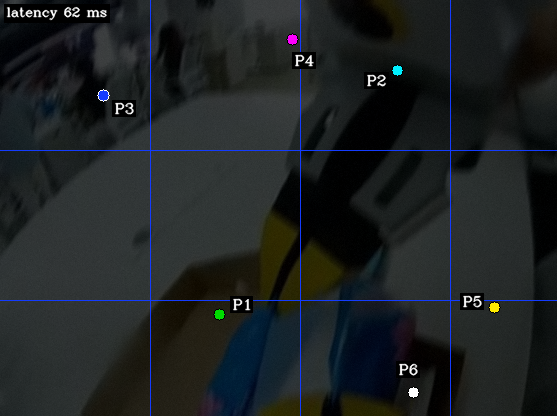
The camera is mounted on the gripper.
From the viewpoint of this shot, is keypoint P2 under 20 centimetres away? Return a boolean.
true
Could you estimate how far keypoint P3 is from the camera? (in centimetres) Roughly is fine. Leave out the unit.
201
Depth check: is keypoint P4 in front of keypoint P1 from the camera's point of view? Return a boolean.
false
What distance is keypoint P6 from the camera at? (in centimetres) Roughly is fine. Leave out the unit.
17
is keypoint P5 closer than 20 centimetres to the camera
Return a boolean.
false
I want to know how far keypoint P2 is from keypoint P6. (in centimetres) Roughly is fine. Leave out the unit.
21
